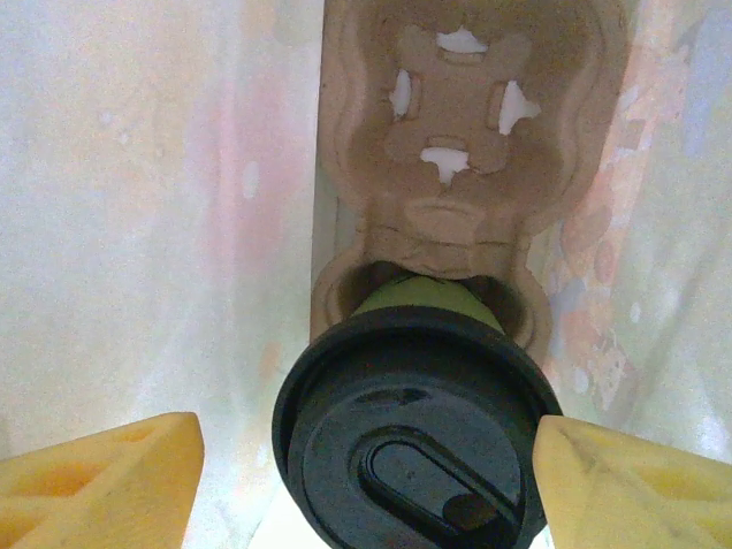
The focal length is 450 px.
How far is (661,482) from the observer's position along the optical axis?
0.072 m

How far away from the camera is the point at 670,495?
0.234 feet

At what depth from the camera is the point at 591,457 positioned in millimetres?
74

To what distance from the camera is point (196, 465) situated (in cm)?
9.2

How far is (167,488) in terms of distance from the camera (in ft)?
0.260

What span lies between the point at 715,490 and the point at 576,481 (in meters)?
0.019

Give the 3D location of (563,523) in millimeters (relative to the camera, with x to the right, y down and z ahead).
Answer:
(36, 46, 82)

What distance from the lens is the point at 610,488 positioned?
6.8 centimetres

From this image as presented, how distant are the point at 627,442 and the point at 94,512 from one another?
0.084 meters

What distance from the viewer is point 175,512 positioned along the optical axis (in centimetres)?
8.3

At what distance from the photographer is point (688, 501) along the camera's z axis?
6.4 centimetres

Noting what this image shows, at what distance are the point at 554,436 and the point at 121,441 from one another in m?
0.079

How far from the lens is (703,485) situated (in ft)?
0.224

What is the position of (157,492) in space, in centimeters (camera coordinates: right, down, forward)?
(-3.5, 3.7, 7.6)

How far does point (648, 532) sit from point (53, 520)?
0.251 feet

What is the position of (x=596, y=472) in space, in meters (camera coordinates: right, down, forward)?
(0.037, 0.031, 0.071)
